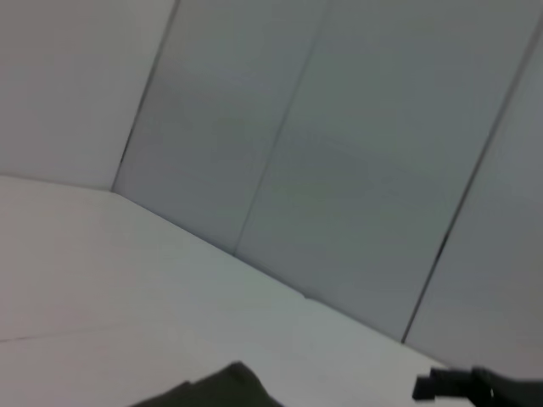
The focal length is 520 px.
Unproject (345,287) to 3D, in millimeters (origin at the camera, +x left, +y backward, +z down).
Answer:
(-146, -949, 149)

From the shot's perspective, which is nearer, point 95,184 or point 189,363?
point 189,363

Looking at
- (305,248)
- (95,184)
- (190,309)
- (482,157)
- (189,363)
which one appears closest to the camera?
(189,363)

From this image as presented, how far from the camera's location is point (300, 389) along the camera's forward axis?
0.57 meters

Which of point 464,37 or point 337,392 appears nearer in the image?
point 337,392

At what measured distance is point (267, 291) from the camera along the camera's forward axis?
91.4 centimetres

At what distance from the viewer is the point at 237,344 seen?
636 millimetres

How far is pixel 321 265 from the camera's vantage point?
0.98 metres

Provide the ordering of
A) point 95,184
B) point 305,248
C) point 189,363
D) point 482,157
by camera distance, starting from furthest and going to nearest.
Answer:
point 95,184, point 305,248, point 482,157, point 189,363

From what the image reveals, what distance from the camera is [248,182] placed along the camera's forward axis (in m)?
1.08

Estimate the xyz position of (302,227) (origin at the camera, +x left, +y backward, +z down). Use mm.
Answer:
(-71, -1005, 40)

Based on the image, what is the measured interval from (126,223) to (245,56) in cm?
43.1

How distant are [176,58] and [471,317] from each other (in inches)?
32.72

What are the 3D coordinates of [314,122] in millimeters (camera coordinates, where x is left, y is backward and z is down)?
(-95, -1010, -165)

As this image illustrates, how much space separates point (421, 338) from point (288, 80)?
0.55 m

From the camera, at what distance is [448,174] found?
87.1 cm

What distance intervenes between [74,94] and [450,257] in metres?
0.81

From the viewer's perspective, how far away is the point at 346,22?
99.4 cm

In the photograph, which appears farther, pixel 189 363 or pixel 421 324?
pixel 421 324

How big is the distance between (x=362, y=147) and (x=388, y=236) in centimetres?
17.3

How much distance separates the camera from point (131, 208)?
1.17 meters

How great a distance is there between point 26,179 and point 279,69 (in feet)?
1.86

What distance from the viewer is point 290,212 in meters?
1.02
